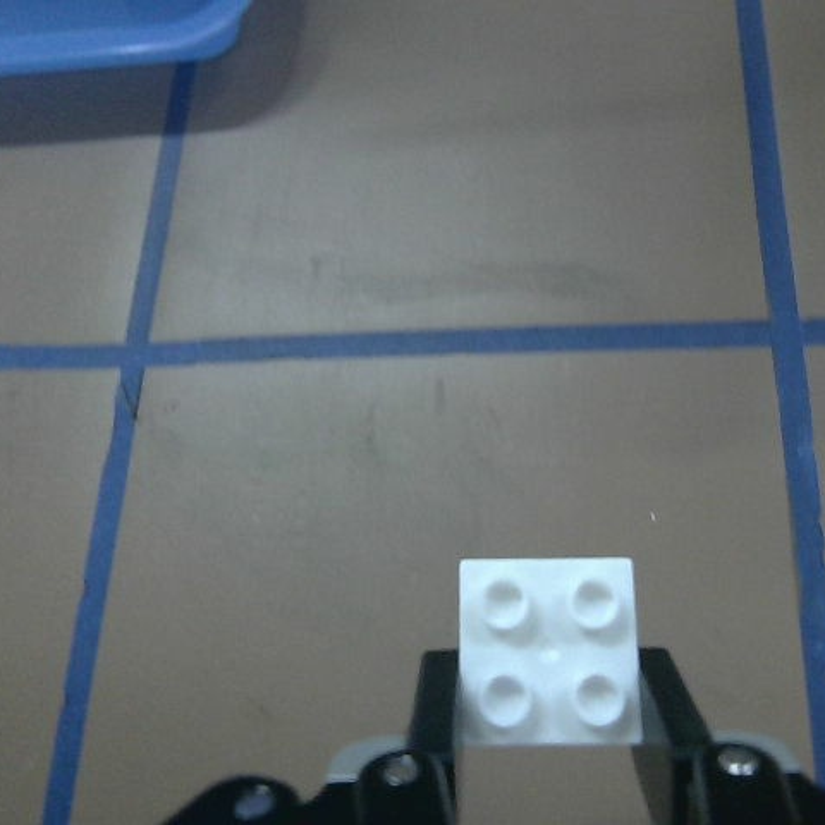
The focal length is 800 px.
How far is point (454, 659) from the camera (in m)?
0.154
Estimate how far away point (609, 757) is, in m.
0.236
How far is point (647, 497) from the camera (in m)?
0.259
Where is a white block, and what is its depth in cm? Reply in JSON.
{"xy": [549, 648], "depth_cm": 14.1}
